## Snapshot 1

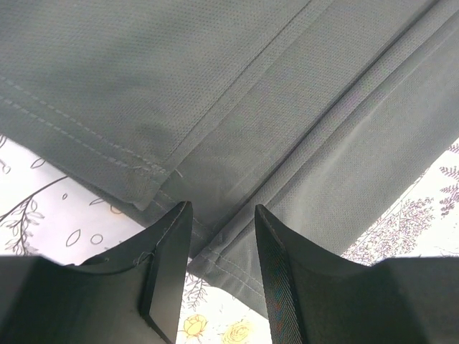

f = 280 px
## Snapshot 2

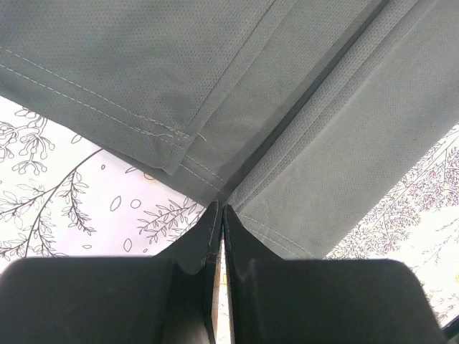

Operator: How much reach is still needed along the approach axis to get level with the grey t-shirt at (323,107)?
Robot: 4.4 centimeters
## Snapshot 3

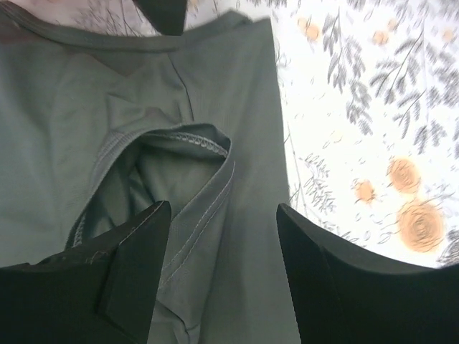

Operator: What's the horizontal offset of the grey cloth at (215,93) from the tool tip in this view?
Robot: left by 0.5 centimeters
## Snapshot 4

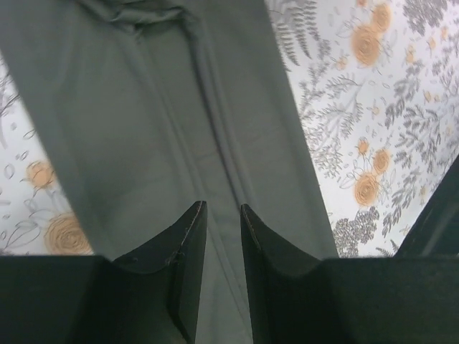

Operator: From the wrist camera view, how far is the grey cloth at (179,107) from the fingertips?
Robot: 13.3 centimeters
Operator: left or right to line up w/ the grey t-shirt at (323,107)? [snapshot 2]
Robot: right
